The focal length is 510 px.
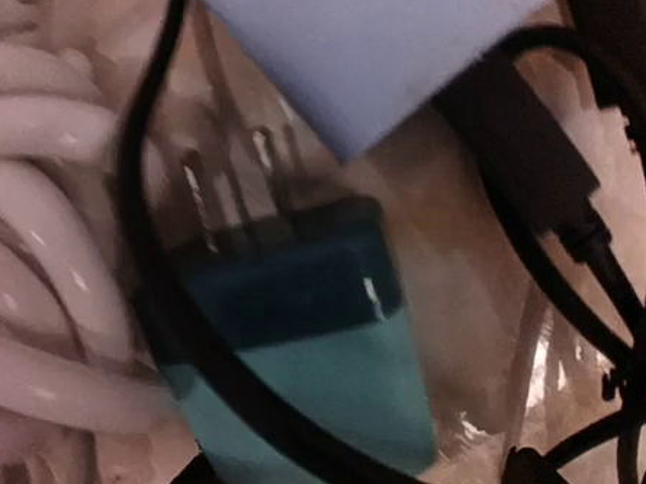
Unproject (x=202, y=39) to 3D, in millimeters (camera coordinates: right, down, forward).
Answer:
(-23, -37, 88)

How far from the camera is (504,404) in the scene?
0.335 feet

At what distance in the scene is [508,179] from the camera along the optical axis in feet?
0.228

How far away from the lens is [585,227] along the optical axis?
0.226 feet

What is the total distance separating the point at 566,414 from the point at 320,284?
71mm

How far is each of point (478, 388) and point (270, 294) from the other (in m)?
0.055

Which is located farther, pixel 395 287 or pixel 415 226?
pixel 415 226

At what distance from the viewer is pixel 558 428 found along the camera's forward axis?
0.103m

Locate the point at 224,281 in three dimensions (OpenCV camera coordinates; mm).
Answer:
(-14, 6, 73)

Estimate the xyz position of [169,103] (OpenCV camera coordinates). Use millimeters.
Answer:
(-29, -26, 92)

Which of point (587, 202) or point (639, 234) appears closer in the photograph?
point (587, 202)

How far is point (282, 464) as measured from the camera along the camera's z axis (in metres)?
0.080

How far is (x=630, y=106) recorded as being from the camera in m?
0.063

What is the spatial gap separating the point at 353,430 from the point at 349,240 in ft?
0.102

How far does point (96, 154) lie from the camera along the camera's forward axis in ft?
0.221

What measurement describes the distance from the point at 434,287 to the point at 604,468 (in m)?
0.068

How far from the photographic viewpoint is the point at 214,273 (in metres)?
0.074

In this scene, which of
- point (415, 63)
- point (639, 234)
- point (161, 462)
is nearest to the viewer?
point (415, 63)

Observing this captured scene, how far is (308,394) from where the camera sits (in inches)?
2.99

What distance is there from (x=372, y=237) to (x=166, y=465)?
3.45 inches

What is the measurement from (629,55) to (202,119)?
0.243ft

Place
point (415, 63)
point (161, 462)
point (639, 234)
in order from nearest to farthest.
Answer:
point (415, 63) < point (639, 234) < point (161, 462)
